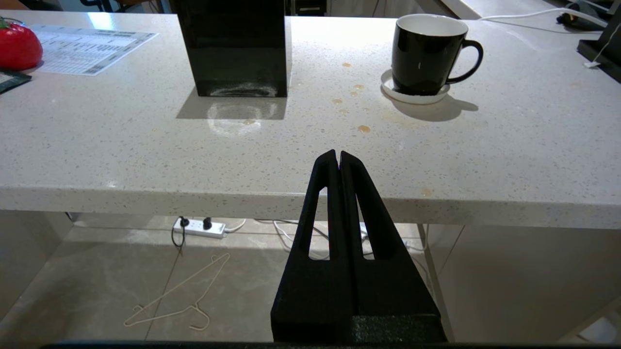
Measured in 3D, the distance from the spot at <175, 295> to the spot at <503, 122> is 115.3 cm.
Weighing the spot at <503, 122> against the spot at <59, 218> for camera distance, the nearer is the spot at <503, 122>.
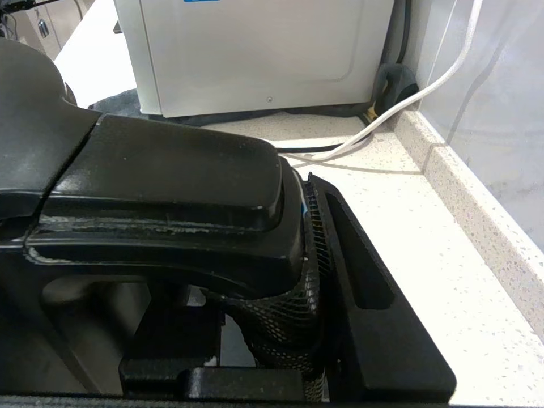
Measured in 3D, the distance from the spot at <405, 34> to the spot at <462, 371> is 41.7 cm.
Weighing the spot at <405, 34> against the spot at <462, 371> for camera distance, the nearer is the spot at <462, 371>.
